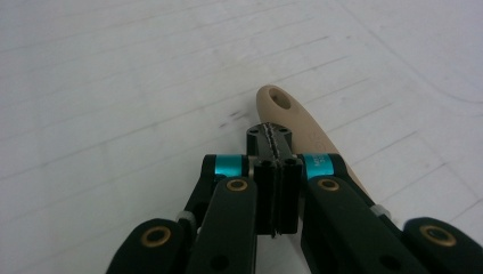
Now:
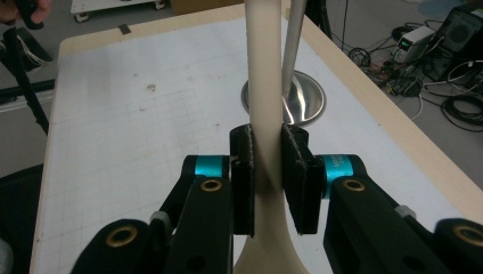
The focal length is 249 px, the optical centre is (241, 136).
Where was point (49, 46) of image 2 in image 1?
out of view
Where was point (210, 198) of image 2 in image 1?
on the gripper
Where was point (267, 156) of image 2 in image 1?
moved
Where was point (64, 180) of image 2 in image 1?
out of view
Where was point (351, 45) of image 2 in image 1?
out of view
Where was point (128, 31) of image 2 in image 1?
out of view
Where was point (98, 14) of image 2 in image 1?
out of view
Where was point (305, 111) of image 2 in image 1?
out of view
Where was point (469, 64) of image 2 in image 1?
out of view
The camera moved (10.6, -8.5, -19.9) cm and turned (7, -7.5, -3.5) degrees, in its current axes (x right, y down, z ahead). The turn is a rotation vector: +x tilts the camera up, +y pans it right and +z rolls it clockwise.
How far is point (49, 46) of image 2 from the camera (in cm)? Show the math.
Same point in image 1: out of view, so can't triangulate
Depth: about 162.4 cm
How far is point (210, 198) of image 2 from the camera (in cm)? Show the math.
Same point in image 1: it moves with the camera, so can't triangulate
Depth: about 6.4 cm
